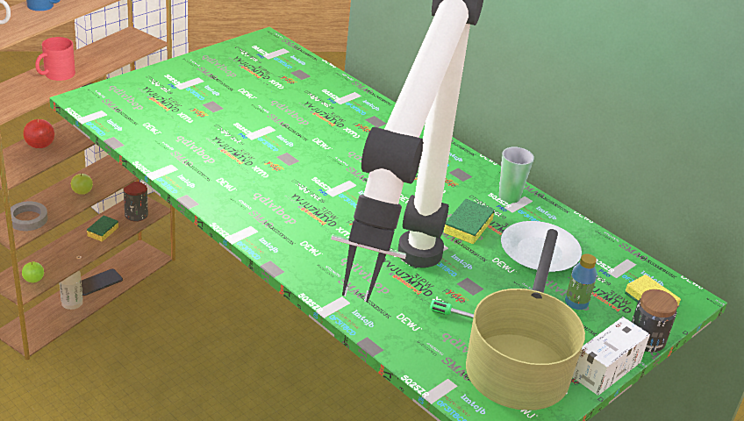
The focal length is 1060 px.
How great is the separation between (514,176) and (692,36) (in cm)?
51.9

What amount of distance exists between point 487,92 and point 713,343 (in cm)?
88.9

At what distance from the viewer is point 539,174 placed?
9.455 feet

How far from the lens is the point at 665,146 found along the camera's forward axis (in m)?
2.55

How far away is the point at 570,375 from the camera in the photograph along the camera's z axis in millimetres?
1881

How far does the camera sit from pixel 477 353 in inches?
73.73

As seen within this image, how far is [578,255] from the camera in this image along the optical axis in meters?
2.23

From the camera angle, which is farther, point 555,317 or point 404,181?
point 555,317

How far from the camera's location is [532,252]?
2.25m

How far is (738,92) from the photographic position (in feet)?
7.72

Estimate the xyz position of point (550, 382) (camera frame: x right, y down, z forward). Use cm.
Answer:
(31.1, 30.0, 184.5)

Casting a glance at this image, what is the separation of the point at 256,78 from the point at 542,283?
1085 mm

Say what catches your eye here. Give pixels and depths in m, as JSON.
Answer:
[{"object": "box", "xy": [611, 355], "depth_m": 1.905}, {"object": "jar", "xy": [655, 317], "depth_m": 1.980}]

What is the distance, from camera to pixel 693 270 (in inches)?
103.14

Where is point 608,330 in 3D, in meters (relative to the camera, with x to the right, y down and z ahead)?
(0.438, 0.222, 1.961)

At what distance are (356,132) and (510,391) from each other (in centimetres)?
92.2

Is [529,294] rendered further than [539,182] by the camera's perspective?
No

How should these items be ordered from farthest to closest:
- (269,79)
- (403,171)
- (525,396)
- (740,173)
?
(269,79) > (740,173) > (525,396) > (403,171)
